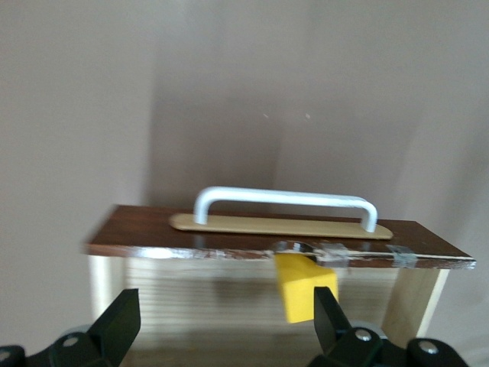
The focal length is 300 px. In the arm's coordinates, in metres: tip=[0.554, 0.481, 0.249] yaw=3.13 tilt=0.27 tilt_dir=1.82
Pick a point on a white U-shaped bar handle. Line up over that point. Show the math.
White U-shaped bar handle: pixel (284, 201)
Spot straight below the gripper: (222, 161)
Error right in the image: about 0.053 m
Error up in the image: about 0.007 m (as if seen from straight overhead; perspective puts the point's pixel below the landing spot)
Image right, in the arm's axes = (cos(yaw), sin(yaw)) = (cos(3.13), sin(3.13)) = (-1.000, 0.012)
Image up, in the arm's axes = (-sin(yaw), cos(yaw)) = (-0.012, -1.000)
Move = error right * image right + error up * image up = 0.053 * (-1.000, 0.012) + 0.007 * (-0.012, -1.000) = (-0.053, -0.006) m
Target = tip + move = (0.554, 0.481) + (-0.053, -0.006) = (0.501, 0.475) m
Length of the move = sqrt((-0.053)^2 + (-0.006)^2) = 0.053 m
Lined up to begin with (within 0.02 m)? 0.053 >= 0.02, so no
